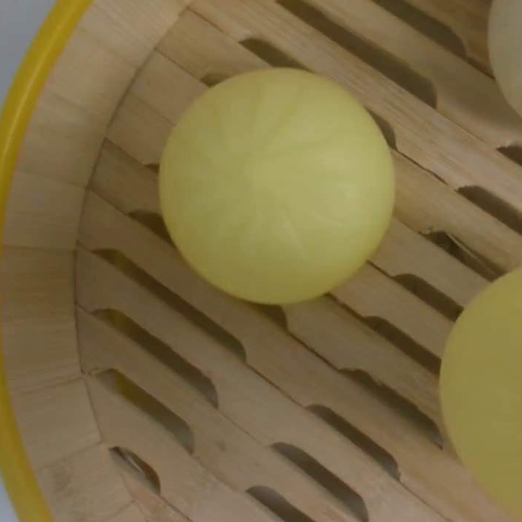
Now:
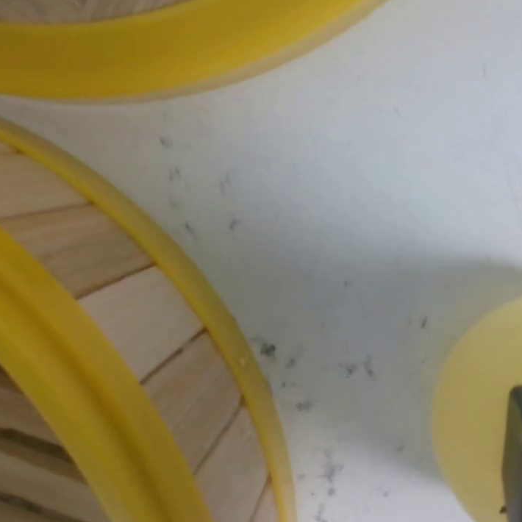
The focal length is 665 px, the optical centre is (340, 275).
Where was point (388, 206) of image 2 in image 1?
out of view
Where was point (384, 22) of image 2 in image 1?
out of view
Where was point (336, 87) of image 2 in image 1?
out of view
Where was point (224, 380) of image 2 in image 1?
out of view
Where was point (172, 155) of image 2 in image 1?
out of view
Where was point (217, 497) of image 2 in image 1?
out of view
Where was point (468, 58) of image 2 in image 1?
out of view
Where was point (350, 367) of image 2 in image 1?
out of view
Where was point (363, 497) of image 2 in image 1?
out of view
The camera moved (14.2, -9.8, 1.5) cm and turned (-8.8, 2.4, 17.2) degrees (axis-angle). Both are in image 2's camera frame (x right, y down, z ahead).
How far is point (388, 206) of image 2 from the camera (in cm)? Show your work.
In image 1: out of view, so can't triangulate
Depth ≈ 15.1 cm
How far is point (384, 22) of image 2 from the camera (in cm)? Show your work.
In image 1: out of view, so can't triangulate
Depth ≈ 14.5 cm
